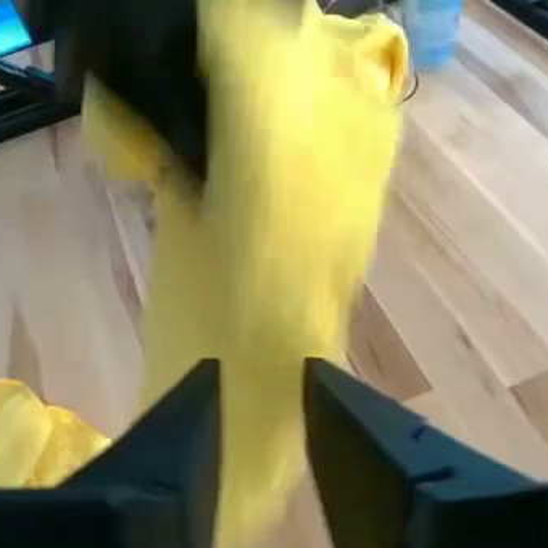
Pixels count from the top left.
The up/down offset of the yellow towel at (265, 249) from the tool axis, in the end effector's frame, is 2.6 centimeters up.
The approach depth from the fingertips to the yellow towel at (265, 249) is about 0.8 centimeters.
